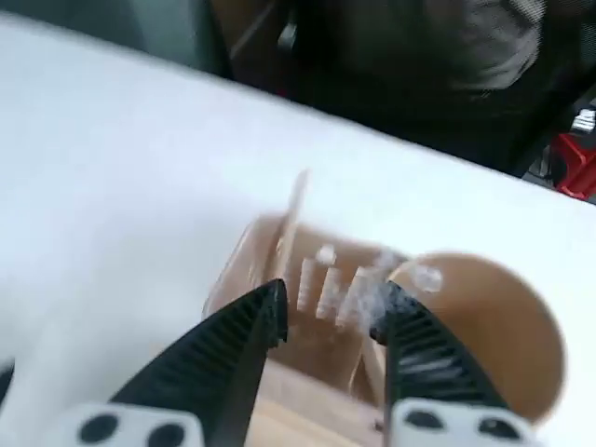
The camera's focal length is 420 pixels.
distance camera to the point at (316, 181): 0.414 metres
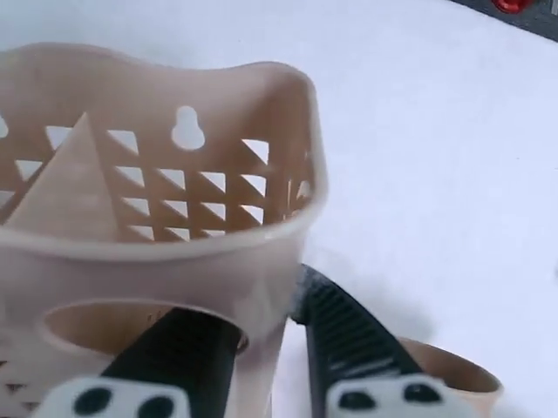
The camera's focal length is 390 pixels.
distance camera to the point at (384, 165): 0.255 metres
